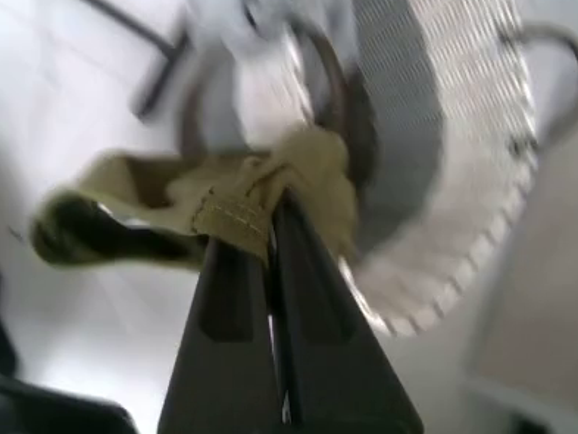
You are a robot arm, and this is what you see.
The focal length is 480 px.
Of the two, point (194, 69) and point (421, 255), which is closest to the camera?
It looks like point (421, 255) is nearer.

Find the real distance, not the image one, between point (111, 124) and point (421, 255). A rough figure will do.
Roughly 56 centimetres in a straight line.

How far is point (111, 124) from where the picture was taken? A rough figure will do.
82 centimetres, roughly.

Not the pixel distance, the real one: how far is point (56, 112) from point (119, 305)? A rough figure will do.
Roughly 36 centimetres in a straight line.

